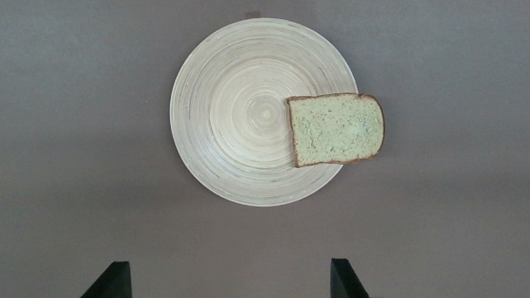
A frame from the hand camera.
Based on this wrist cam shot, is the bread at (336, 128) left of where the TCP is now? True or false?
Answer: false
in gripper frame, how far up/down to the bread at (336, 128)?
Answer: It's 4.6 cm up in the gripper's frame.
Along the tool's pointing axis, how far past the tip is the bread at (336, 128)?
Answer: Around 36.7 cm to go.
